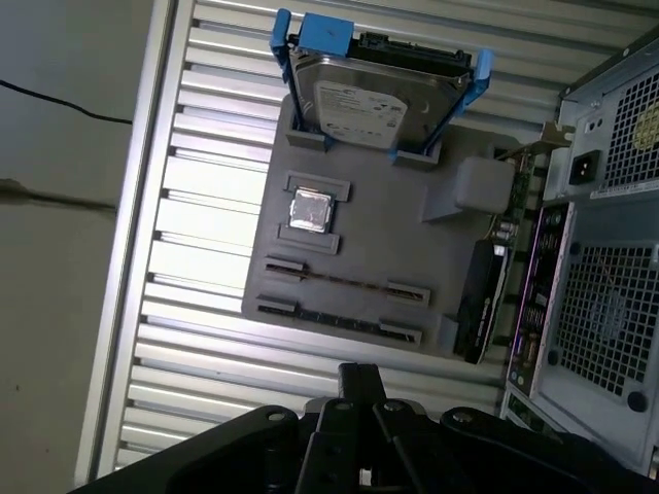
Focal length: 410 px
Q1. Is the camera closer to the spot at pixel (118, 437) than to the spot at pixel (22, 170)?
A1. yes

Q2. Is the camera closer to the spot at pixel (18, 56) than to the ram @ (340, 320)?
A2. no

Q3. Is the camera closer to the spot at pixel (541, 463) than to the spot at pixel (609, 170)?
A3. yes

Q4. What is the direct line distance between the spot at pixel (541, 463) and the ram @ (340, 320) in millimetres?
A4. 280

